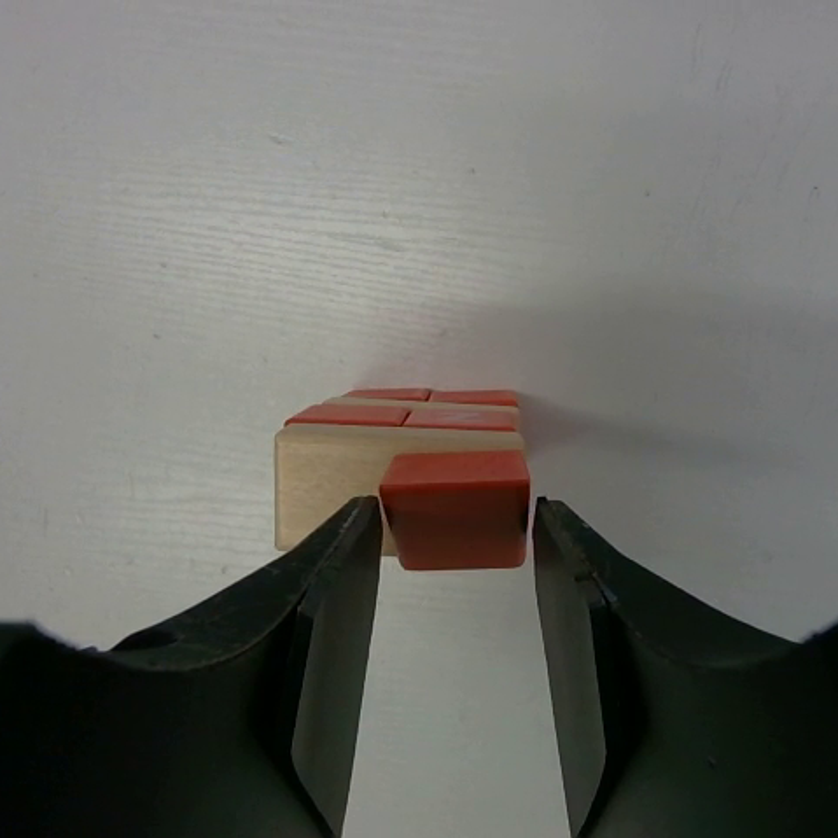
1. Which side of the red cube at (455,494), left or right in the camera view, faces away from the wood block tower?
right
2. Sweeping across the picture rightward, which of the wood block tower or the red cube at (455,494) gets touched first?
the wood block tower
